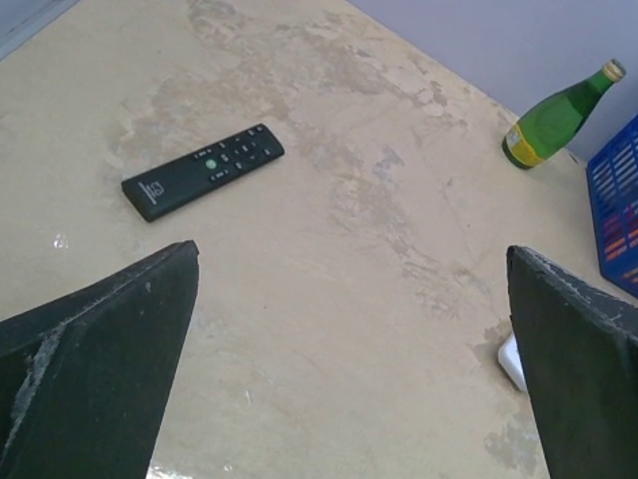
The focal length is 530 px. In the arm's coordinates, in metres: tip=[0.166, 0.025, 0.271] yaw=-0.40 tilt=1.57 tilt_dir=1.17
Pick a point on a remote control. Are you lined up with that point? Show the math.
Remote control: pixel (186, 178)
Where the gripper would land, going straight down: (143, 462)
Error right in the picture ≈ -0.026 m, after correcting for the viewing angle (in raw pixels, the point is right of the landing spot)
Error up in the picture ≈ 0.204 m
Picture right, in the arm's axes = (cos(yaw), sin(yaw)) = (cos(-0.40), sin(-0.40)) = (0.921, -0.389)
Picture up, in the arm's axes = (-sin(yaw), cos(yaw)) = (0.389, 0.921)
Move = error right · picture right + error up · picture up = -0.026 · (0.921, -0.389) + 0.204 · (0.389, 0.921) = (0.055, 0.198) m
Target = tip + move = (0.166, 0.025) + (0.055, 0.198) = (0.221, 0.223) m
Distance to move = √(0.055² + 0.198²) = 0.205 m
Lined up (within 0.02 m)? 0.205 ≥ 0.02, so no
